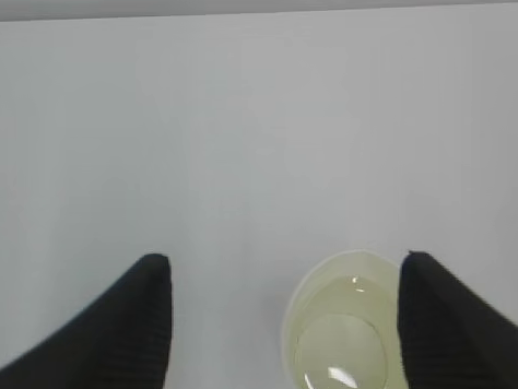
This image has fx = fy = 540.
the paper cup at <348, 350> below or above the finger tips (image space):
Below.
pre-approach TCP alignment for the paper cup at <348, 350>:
40 millimetres right; 153 millimetres down.
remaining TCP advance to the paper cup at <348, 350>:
156 millimetres.
